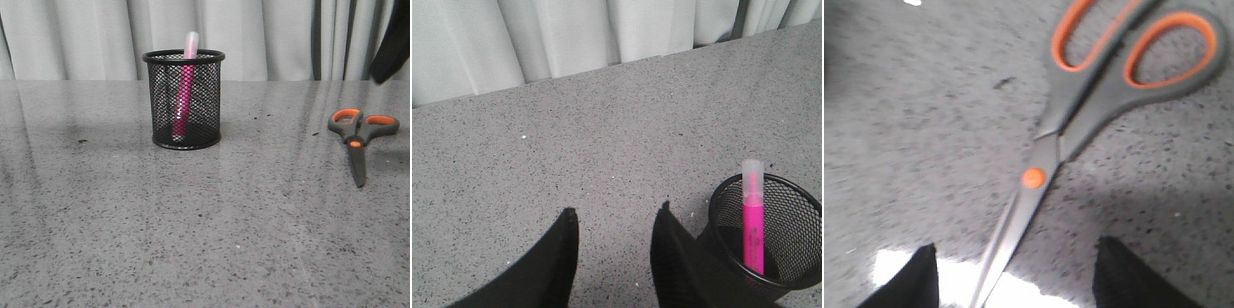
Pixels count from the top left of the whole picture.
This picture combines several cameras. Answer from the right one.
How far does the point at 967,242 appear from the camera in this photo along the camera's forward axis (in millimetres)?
209

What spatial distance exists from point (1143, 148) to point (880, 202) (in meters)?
0.142

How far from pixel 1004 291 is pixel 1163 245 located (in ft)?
0.262

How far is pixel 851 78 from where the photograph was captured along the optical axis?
0.786 ft

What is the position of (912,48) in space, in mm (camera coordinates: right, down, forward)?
(-67, -61, 234)

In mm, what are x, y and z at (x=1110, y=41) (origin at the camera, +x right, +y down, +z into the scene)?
(39, -54, 199)

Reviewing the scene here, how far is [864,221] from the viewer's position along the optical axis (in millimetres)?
222

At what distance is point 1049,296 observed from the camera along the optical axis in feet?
0.645

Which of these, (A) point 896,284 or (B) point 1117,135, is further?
(B) point 1117,135

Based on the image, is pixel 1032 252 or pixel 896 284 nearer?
pixel 896 284

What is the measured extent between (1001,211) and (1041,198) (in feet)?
0.075

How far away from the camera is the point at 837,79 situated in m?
0.242

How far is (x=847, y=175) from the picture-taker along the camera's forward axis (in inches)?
9.04

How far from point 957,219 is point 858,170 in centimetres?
6.6

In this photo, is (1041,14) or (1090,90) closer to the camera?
(1090,90)

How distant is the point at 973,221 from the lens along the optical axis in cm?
21.0

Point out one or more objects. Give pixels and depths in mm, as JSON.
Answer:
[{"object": "scissors", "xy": [1082, 112], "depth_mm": 198}]

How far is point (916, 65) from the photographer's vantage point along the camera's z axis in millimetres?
232
